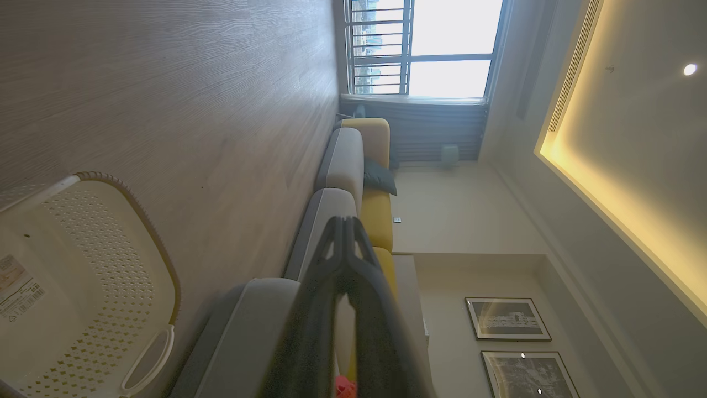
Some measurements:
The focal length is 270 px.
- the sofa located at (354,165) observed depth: 2.3 m
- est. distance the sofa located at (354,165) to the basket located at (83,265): 2.0 m
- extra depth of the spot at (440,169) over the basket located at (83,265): 3.6 m
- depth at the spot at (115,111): 0.5 m
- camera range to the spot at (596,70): 2.7 m
